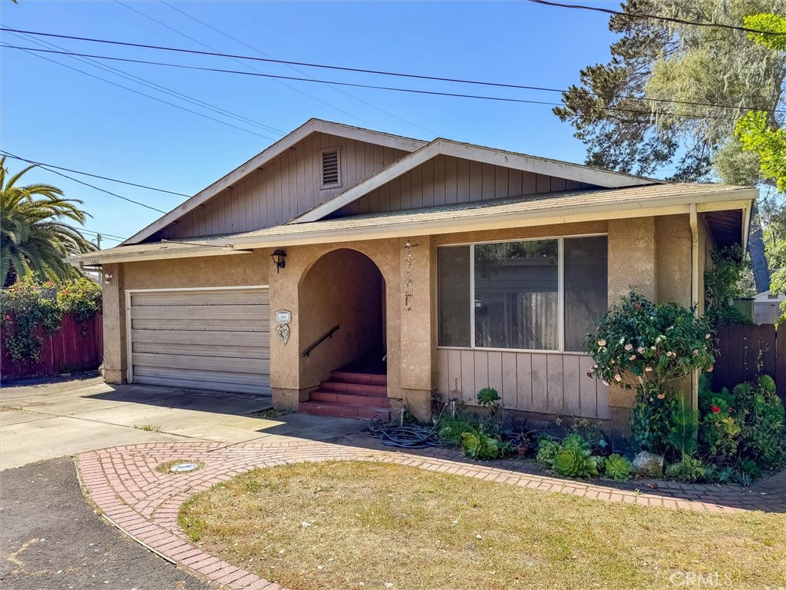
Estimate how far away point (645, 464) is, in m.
5.348
